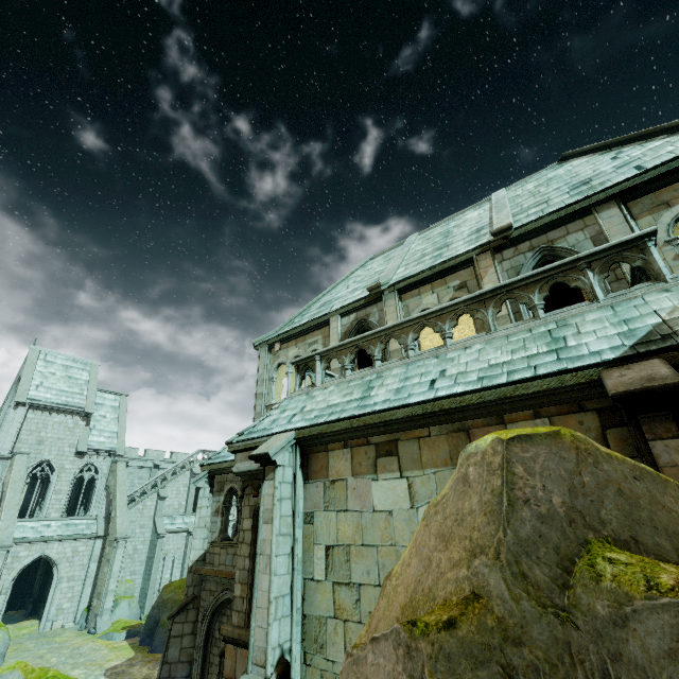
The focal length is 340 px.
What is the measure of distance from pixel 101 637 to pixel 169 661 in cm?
1750

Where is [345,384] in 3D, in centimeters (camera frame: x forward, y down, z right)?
(908, 121, 16)

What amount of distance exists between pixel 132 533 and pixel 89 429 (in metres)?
10.3

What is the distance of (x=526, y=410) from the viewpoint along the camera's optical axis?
18.3 ft

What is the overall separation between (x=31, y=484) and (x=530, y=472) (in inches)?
1842

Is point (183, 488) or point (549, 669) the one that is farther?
point (183, 488)

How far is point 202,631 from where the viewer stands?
11.4 m

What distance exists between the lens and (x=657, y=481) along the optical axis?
10.7 ft

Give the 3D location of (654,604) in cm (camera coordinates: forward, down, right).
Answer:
(217, 169, 201)

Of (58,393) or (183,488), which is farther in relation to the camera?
(183,488)

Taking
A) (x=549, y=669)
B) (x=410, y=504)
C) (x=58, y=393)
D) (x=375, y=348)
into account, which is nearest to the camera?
(x=549, y=669)

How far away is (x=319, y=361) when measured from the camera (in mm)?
10359

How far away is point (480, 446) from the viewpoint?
382cm

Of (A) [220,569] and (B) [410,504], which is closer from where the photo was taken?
(B) [410,504]

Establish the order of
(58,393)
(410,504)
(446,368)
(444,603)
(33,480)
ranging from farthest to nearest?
(33,480) > (58,393) > (446,368) > (410,504) > (444,603)

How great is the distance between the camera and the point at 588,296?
21.4 ft

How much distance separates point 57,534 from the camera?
26125 millimetres

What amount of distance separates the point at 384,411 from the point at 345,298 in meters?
9.14

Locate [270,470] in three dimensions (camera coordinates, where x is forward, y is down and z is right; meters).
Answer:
(7.83, 3.02, -1.60)

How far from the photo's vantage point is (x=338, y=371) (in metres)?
12.7

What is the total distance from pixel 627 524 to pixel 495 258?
28.9 feet

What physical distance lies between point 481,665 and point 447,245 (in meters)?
12.6

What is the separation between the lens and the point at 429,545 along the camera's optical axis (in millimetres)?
3871
